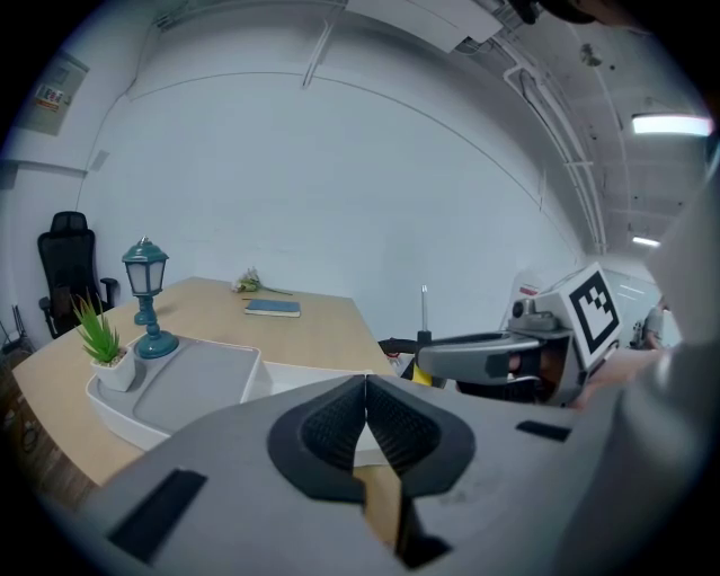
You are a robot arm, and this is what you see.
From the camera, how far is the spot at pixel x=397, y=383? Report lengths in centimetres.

9.3 cm

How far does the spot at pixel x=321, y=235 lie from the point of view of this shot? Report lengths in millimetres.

919 mm

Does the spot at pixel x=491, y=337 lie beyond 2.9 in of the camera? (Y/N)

Y

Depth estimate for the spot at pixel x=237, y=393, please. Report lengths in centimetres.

18.7 cm

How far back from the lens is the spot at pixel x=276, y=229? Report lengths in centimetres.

85.4 cm

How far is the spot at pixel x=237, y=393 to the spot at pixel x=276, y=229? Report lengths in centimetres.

86.5 cm

